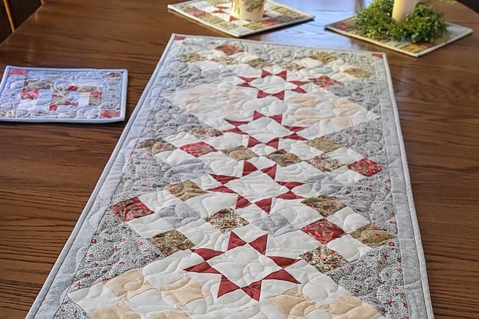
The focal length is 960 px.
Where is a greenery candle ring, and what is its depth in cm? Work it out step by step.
Location: (404, 29)
Opposite edges: (353, 16), (447, 26)
Span in the image = √((447 - 353)² + (26 - 16)²) = 95 px
Physical span ≈ 19.6 cm
Depth = focal length × physical span / span in the image = 960 × 19.6 / 95 = 198.1 cm
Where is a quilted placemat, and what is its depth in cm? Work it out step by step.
Location: (400, 44)
Opposite edges: (326, 29), (470, 34)
Span in the image = √((470 - 326)² + (34 - 29)²) = 144 px
Physical span ≈ 30.0 cm
Depth = focal length × physical span / span in the image = 960 × 30.0 / 144 = 200.0 cm
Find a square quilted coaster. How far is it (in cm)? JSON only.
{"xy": [60, 96], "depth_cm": 168.8}
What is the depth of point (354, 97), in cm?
175.2
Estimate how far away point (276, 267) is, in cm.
133.8
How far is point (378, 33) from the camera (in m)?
1.987
